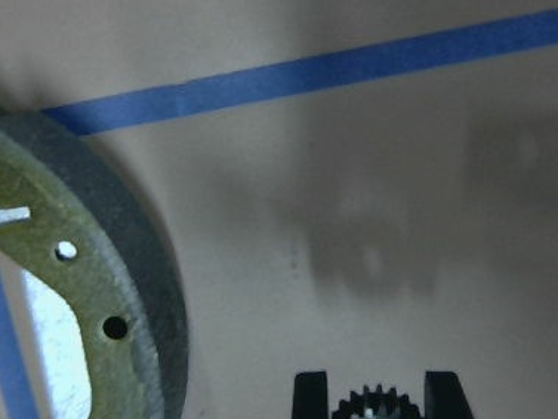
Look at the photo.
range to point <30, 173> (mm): 178
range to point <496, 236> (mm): 205
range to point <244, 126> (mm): 202
